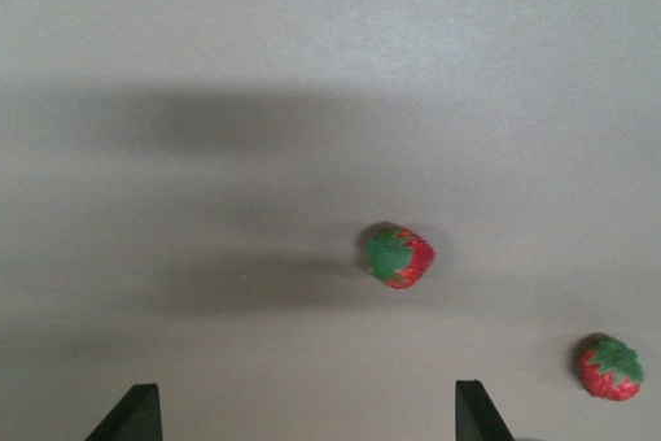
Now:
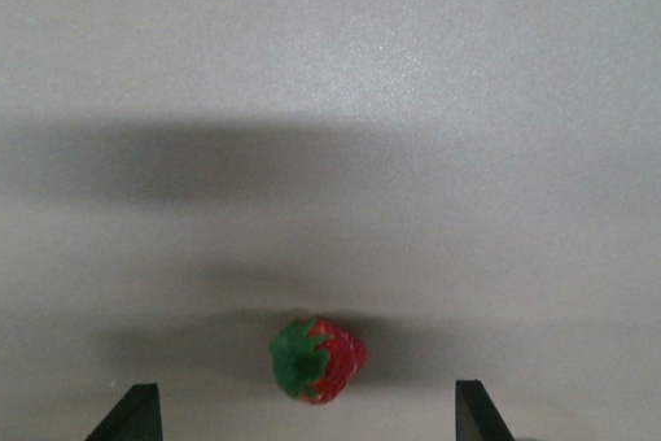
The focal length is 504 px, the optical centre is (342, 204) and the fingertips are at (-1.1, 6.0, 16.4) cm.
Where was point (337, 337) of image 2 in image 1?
[418, 239]
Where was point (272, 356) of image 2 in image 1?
[368, 250]
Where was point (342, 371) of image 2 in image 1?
[420, 264]
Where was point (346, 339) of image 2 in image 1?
[423, 241]
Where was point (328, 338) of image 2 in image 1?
[411, 239]
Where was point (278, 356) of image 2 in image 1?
[372, 250]
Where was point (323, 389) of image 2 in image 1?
[406, 276]
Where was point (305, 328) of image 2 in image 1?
[394, 232]
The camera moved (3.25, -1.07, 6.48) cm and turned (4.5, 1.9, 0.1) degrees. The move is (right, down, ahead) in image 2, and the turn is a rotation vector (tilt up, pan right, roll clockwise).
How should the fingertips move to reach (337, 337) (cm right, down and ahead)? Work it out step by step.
Same point in image 1: (418, 239)
Lens distortion: small
Corrected for the turn = (418, 239) rotated by (-4.5, -1.9, -0.1) degrees = (402, 279)
Shift in x = 402 − 337 = 65 px
Pixels from centre = 402 − 342 = 60 px
Depth = (focal length × move right − pixels from centre × move ahead) ÷ shift = (504 × 3.25 − 60 × 6.48) ÷ 65 = (1638 − 388.8) ÷ 65 = 1249.2 ÷ 65 = 19.2 cm
Right of the camera = (x − centre x) × depth ÷ focal length = (337 − 342) × 19.2 ÷ 504 = -0.2 cm
Down from the camera = (y − centre y) × depth ÷ focal length = (337 − 204) × 19.2 ÷ 504 = 5.1 cm
From the fingertips = (right, down, depth) − fingertips = (-0.2, 5.1, 19.2) − (-1.1, 6.0, 16.4) = (0.9, -0.9, 2.8) cm
Would closing now pinch that exact spot? no
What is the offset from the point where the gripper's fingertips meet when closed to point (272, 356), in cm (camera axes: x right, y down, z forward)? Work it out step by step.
Same point in image 1: (368, 250)
Lens distortion: small
Corrected for the turn = (368, 250) rotated by (-4.5, -1.9, -0.1) degrees = (352, 290)
Shift in x = 352 − 272 = 80 px
Pixels from centre = 352 − 342 = 10 px
Depth = (focal length × move right − pixels from centre × move ahead) ÷ shift = (504 × 3.25 − 10 × 6.48) ÷ 80 = (1638 − 64.8) ÷ 80 = 1573.2 ÷ 80 = 19.7 cm
Right of the camera = (x − centre x) × depth ÷ focal length = (272 − 342) × 19.7 ÷ 504 = -2.7 cm
Down from the camera = (y − centre y) × depth ÷ focal length = (356 − 204) × 19.7 ÷ 504 = 5.9 cm
From the fingertips = (right, down, depth) − fingertips = (-2.7, 5.9, 19.7) − (-1.1, 6.0, 16.4) = (-1.6, -0.1, 3.3) cm
Would closing now pinch that exact spot? no
